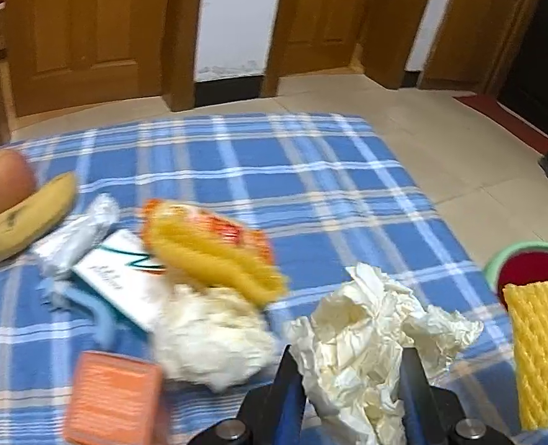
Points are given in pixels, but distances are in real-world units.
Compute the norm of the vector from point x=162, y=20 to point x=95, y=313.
Approximately 66.1in

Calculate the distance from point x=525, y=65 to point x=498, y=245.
Approximately 79.9in

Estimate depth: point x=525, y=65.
Approximately 90.3in

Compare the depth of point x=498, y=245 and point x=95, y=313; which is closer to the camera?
Point x=95, y=313

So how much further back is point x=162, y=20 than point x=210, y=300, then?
Approximately 52.1in

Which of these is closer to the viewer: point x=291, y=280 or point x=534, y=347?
Point x=534, y=347

